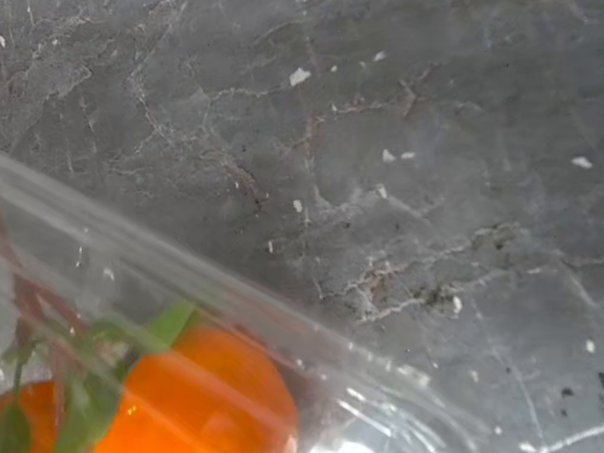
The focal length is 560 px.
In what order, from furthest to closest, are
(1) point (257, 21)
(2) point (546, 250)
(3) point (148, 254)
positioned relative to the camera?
(3) point (148, 254) → (1) point (257, 21) → (2) point (546, 250)

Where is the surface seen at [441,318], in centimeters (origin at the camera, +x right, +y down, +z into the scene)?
(3.7, 2.3, 16.1)

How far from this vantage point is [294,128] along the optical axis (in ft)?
0.58

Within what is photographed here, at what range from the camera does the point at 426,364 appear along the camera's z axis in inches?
6.43

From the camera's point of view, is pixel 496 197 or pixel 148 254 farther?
pixel 148 254

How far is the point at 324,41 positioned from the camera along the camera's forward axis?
0.17 m

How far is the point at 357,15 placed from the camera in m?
0.17

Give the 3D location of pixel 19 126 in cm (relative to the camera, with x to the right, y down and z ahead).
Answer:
(-12.7, -4.2, 23.0)

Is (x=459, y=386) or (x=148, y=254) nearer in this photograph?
(x=459, y=386)

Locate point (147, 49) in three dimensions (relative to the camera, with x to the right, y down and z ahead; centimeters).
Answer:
(-5.9, -6.2, 20.0)

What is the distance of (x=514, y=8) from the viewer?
0.495ft

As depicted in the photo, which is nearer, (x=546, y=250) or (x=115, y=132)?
(x=546, y=250)

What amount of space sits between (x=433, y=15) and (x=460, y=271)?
0.07 m

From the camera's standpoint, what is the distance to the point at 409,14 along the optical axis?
0.530 feet

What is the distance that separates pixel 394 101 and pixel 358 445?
95 millimetres

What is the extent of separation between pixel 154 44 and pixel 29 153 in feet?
0.26

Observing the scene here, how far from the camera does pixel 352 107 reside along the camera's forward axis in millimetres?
169

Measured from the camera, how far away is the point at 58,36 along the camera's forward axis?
219mm

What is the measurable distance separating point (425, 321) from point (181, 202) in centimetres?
9.0

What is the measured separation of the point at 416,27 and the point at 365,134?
0.102 ft

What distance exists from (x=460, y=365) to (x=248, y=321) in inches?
2.59

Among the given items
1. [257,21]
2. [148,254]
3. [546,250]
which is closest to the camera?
[546,250]

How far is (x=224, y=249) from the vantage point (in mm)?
189
